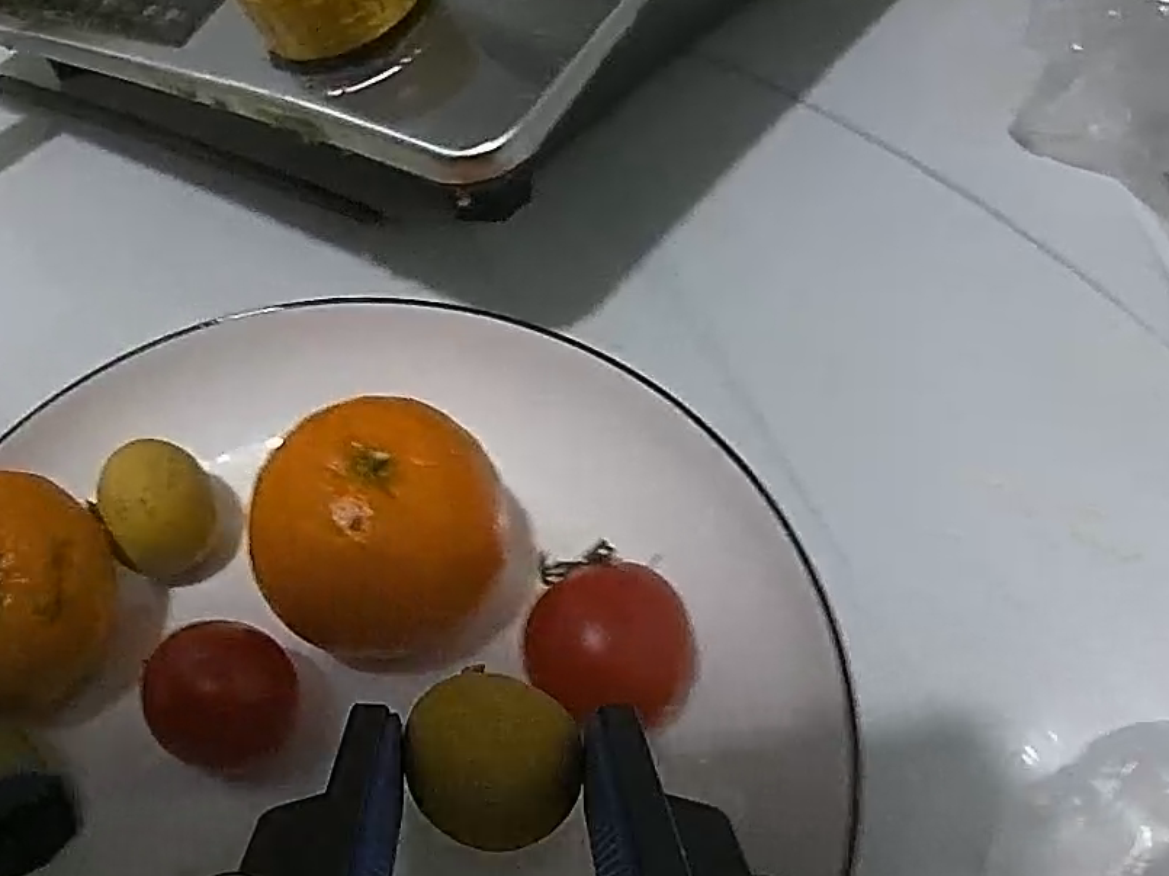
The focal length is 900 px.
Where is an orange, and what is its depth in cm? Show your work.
Position in the image: (376, 510)
Edge pixels: (375, 397), (375, 658)
Size in the image = 658 - 397 = 261 px
Physical size ≈ 4.2 cm
Depth = focal length × physical size / size in the image = 900 × 4.2 / 261 = 14.5 cm
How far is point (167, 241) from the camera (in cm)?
25.0
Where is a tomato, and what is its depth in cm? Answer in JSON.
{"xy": [215, 687], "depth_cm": 13.2}
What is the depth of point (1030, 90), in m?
0.252
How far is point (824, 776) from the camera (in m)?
0.119
